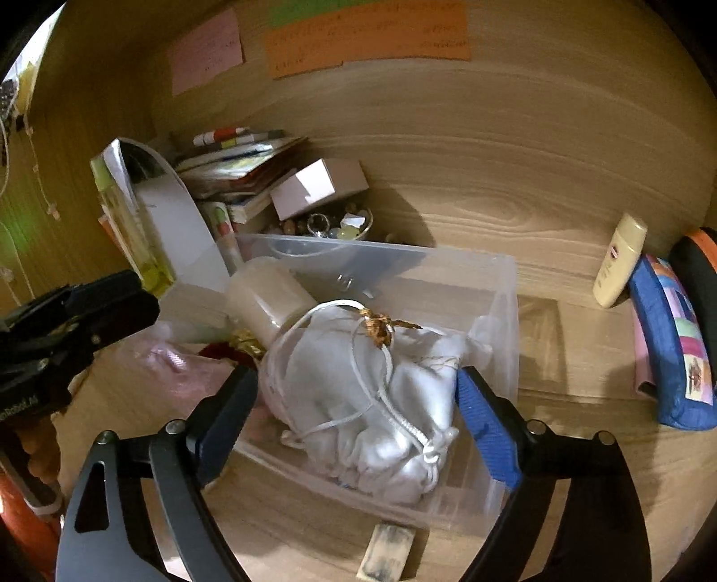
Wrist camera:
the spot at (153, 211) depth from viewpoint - 0.259 meters
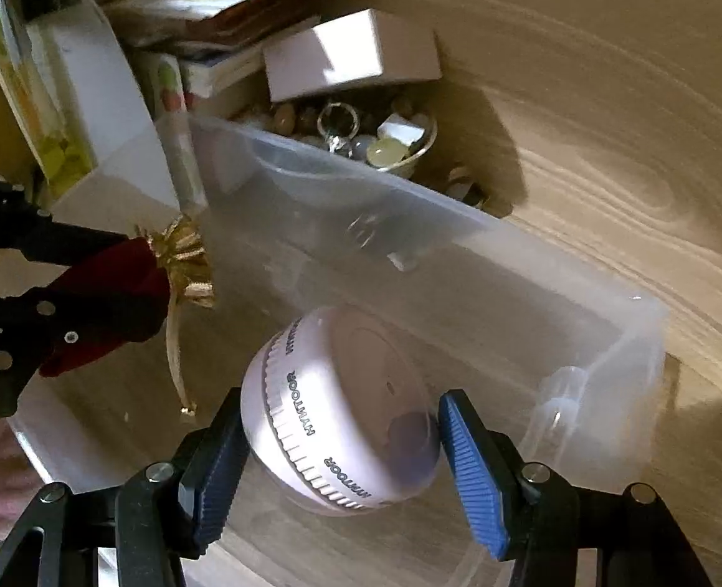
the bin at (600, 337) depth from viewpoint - 0.135 meters
